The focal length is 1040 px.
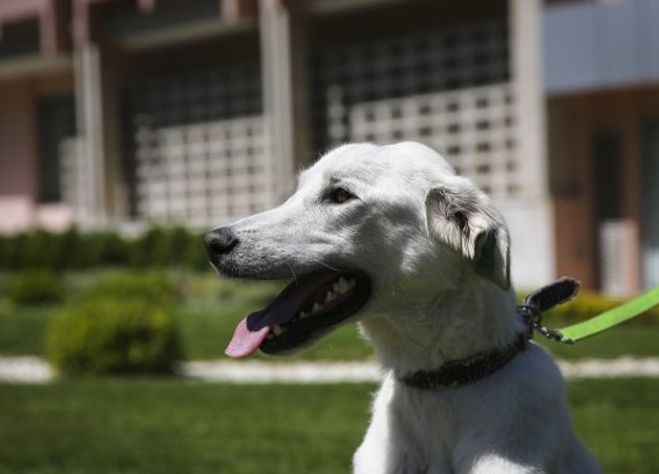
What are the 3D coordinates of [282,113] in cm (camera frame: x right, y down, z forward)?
(-93, -246, 2087)

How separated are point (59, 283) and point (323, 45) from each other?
7528mm

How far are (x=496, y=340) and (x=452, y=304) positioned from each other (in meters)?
0.15

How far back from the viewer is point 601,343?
12009mm

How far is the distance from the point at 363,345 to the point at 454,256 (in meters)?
10.0

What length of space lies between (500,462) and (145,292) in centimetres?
1103

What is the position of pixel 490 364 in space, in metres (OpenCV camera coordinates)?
(0.42, 0.33, 2.71)

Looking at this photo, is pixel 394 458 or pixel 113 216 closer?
pixel 394 458

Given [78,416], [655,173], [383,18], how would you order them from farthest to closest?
[383,18]
[655,173]
[78,416]

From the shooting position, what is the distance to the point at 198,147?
23573 millimetres

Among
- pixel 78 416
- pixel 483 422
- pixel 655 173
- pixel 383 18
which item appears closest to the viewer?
pixel 483 422

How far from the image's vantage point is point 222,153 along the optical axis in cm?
2326

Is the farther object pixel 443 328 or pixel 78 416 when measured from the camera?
pixel 78 416

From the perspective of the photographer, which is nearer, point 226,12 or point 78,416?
point 78,416

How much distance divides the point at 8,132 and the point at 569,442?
27078 mm

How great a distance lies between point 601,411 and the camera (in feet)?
25.0

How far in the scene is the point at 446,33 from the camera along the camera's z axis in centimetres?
1922

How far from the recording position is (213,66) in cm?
2422

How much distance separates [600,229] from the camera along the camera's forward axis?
1815 centimetres

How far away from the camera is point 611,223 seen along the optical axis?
18073 millimetres

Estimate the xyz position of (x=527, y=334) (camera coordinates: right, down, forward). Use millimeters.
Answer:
(537, 264, 2834)

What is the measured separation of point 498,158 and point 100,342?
990cm

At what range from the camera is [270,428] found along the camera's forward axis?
7.30 meters
